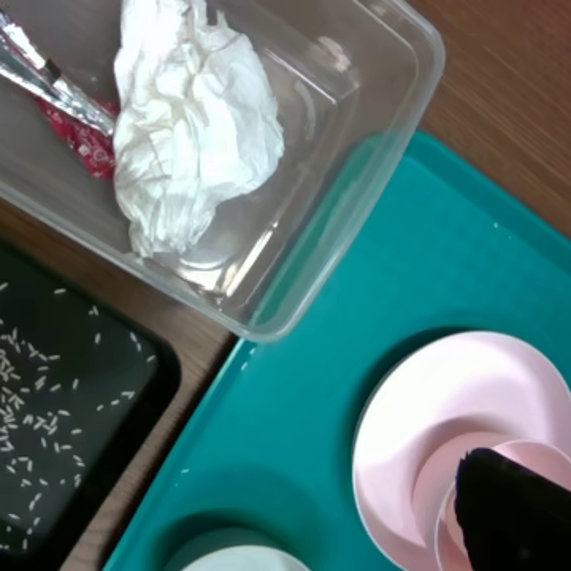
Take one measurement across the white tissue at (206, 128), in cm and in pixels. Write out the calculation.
Physical span ≈ 10.0 cm
Edges: (116, 128), (281, 128)
Span in pixels = 281 − 116 = 165 px
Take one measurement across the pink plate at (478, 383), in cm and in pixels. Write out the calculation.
Physical span ≈ 18.3 cm
Edges: (358, 508), (552, 365)
Span in pixels = √((552 − 358)² + (508 − 365)²) = 241 px
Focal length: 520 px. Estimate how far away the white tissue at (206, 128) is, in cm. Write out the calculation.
Distance from the camera = focal length × physical span ÷ span in pixels = 520 × 10.0 ÷ 165 = 31.5 cm
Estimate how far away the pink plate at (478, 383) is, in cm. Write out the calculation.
Distance from the camera = focal length × physical span ÷ span in pixels = 520 × 18.3 ÷ 241 = 39.5 cm
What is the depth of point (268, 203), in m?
0.351
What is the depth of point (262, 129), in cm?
31.0
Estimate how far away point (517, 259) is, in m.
0.395
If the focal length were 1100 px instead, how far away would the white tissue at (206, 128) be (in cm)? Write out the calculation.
Distance from the camera = focal length × physical span ÷ span in pixels = 1100 × 10.0 ÷ 165 = 66.7 cm
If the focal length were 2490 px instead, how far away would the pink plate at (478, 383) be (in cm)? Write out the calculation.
Distance from the camera = focal length × physical span ÷ span in pixels = 2490 × 18.3 ÷ 241 = 189.1 cm
